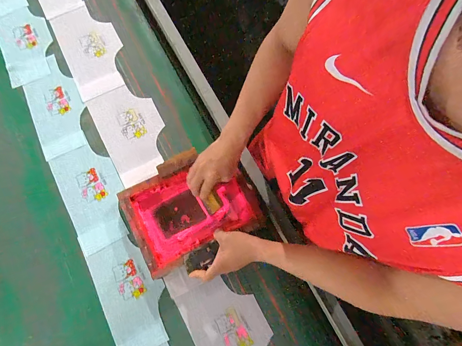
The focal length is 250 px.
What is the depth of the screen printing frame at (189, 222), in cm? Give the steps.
Opposite edges: (133, 236), (246, 178)
True size ≈ 28.0 cm
Size in the image = √((246 - 133)² + (236 - 178)²) = 127 px
Distance = focal length · true size / size in the image = 250 · 28.0 / 127 = 55.1 cm
